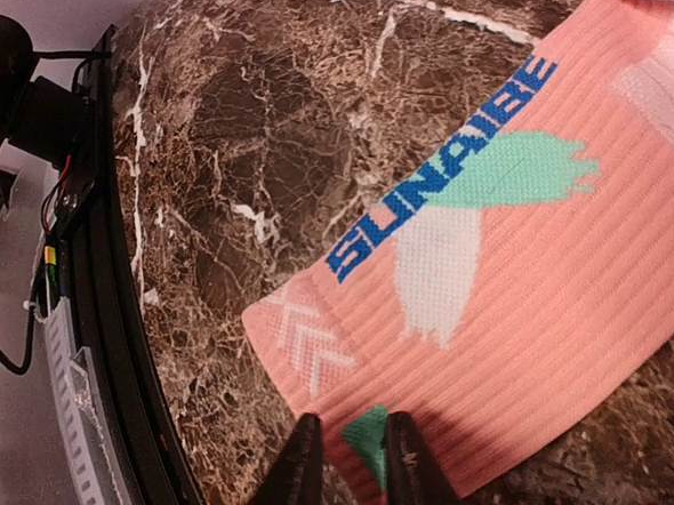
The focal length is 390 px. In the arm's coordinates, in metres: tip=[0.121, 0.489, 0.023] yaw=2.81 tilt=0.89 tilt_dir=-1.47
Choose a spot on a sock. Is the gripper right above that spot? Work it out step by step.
Sock: pixel (523, 271)
Spot straight below the gripper: (366, 427)
Offset right in the image: about 0.045 m
Offset up in the image: about 0.039 m
Image right, in the arm's axes = (cos(yaw), sin(yaw)) = (cos(2.81), sin(2.81)) = (-0.946, 0.326)
Image up, in the arm's axes = (-sin(yaw), cos(yaw)) = (-0.326, -0.946)
Move = offset right * image right + offset up * image up = 0.045 * (-0.946, 0.326) + 0.039 * (-0.326, -0.946) = (-0.055, -0.022) m
Target = tip + move = (0.121, 0.489) + (-0.055, -0.022) = (0.066, 0.467) m
Length of the move = sqrt((-0.055)^2 + (-0.022)^2) = 0.059 m
Lined up (within 0.02 m)? 0.059 >= 0.02, so no
